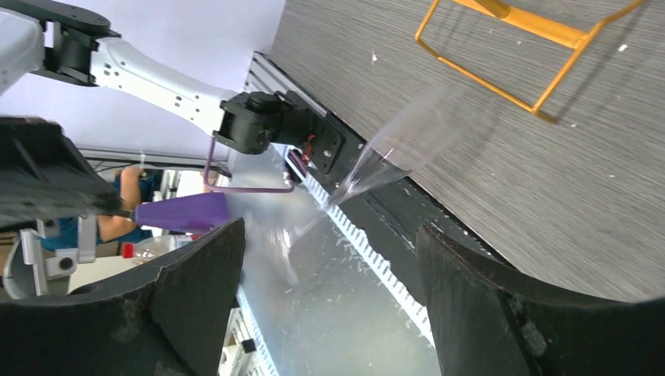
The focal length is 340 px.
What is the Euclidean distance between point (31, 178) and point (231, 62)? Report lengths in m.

0.652

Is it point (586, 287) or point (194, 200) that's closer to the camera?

point (586, 287)

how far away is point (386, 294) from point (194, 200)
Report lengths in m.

0.593

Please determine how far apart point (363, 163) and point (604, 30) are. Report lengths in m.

0.287

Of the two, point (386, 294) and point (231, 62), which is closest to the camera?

point (386, 294)

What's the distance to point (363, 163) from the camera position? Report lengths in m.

0.476

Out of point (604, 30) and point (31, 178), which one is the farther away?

point (604, 30)

